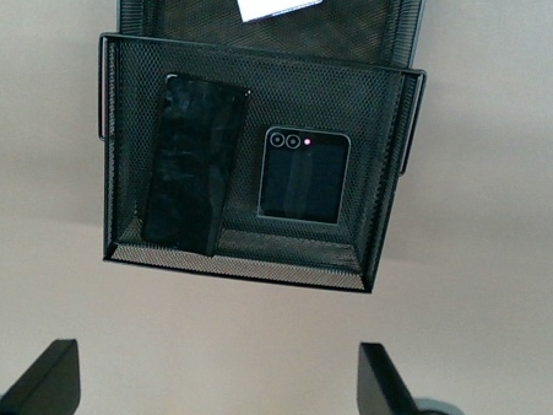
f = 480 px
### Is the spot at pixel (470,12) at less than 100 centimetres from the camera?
Yes.

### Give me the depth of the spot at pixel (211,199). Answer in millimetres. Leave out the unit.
419

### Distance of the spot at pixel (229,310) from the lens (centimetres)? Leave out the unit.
62.3

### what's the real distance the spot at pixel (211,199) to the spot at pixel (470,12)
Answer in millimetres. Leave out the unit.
330

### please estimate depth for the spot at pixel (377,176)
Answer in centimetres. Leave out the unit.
44.0

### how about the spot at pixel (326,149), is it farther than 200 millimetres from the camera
Yes.

